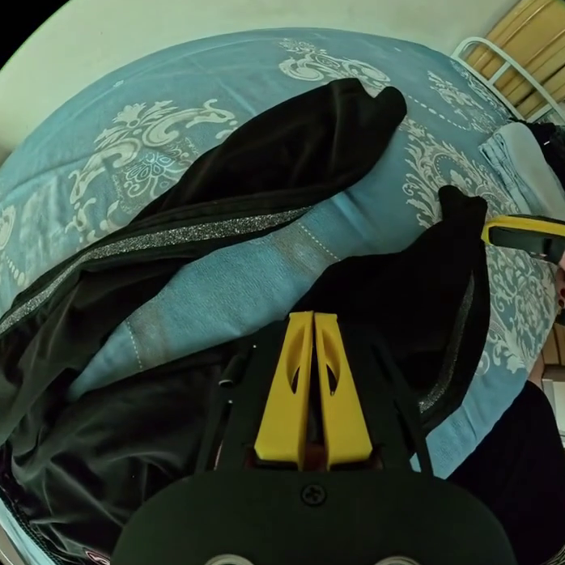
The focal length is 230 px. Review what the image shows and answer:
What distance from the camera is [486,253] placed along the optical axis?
0.690ft

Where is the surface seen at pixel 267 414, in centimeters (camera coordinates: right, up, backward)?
(-0.6, -4.3, -6.7)

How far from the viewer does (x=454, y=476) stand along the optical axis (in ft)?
0.51

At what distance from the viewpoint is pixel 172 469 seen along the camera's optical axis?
0.13 m

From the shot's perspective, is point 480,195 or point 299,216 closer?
point 299,216

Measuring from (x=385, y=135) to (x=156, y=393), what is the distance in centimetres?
35.6

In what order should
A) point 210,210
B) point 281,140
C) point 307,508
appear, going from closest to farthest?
point 307,508, point 210,210, point 281,140

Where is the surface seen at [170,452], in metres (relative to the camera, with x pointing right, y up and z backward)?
(-0.093, -0.125, -0.134)

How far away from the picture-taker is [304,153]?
212mm

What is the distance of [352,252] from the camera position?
19.6 centimetres

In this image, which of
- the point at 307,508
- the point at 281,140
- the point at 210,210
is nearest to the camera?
the point at 307,508

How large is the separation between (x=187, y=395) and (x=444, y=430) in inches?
9.23

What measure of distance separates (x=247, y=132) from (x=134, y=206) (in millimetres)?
131

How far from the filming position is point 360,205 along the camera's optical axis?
212mm

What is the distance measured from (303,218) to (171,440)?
0.700 ft

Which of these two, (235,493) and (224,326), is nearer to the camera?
(235,493)

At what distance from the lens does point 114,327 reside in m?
0.16

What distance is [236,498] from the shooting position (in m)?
0.04

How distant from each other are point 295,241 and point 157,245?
0.11m

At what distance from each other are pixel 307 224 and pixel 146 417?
0.683ft

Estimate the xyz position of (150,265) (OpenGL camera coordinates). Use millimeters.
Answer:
(-100, 16, -160)

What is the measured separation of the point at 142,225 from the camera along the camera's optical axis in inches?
6.35

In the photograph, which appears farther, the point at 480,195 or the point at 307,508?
the point at 480,195
